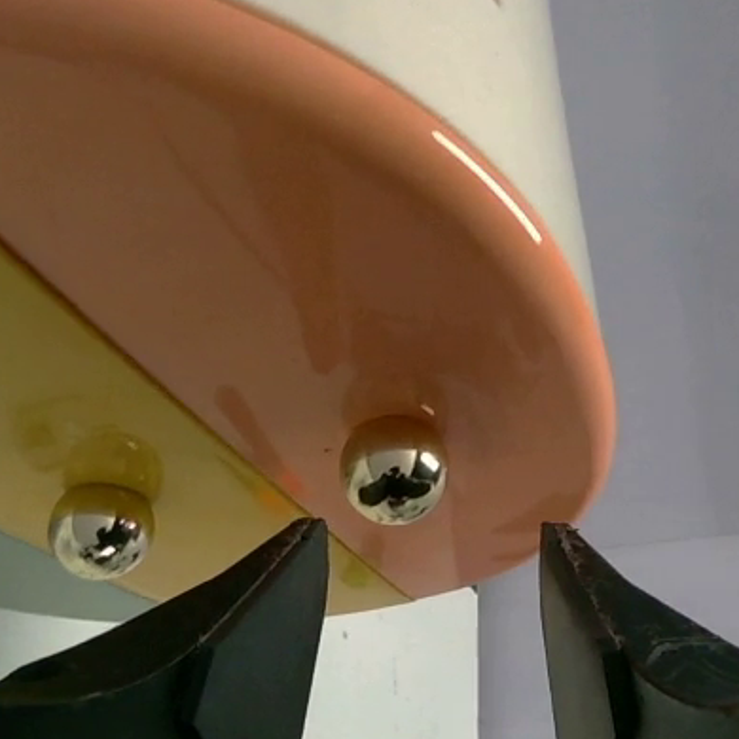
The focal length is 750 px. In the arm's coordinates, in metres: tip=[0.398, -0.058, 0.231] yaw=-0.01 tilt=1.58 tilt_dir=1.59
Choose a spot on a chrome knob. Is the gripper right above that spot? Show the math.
Chrome knob: at (396, 470)
Where the gripper would land: (91, 592)
Gap right in the image ≈ -0.007 m, after correcting for the viewing angle (in raw pixels, the point is right of the landing spot)
Gap up in the image ≈ 0.013 m
Image right, in the arm's axes = (cos(yaw), sin(yaw)) = (cos(-0.01), sin(-0.01)) = (1.000, -0.010)
Image up, in the arm's axes = (-sin(yaw), cos(yaw)) = (0.010, 1.000)
Move = gap right × image right + gap up × image up = -0.007 × (1.000, -0.010) + 0.013 × (0.010, 1.000) = (-0.007, 0.013) m
Goal = tip + move = (0.398, -0.058) + (-0.007, 0.013) = (0.391, -0.045) m
Length of the move = √((-0.007)² + 0.013²) = 0.015 m
Lined up (within 0.02 m)? 0.015 < 0.02, so yes
